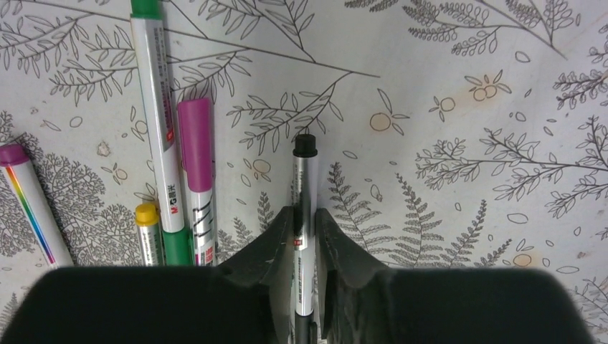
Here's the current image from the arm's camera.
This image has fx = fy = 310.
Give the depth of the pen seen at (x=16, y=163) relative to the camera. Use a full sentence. In this image, the depth of the pen seen at (x=16, y=163) is roughly 14.0 cm.
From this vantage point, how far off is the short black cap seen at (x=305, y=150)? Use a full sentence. From the viewpoint of this photo, the short black cap seen at (x=305, y=150) is 13.0 cm away.
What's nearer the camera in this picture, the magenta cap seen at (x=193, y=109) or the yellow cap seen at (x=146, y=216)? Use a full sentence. The magenta cap seen at (x=193, y=109) and the yellow cap seen at (x=146, y=216) differ in depth, and the closer of them is the magenta cap.
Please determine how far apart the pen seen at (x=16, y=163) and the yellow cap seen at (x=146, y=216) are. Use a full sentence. From the pen seen at (x=16, y=163) to the yellow cap seen at (x=146, y=216) it is 6.2 cm.
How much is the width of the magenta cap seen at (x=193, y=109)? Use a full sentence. The estimated width of the magenta cap seen at (x=193, y=109) is 1.3 cm.
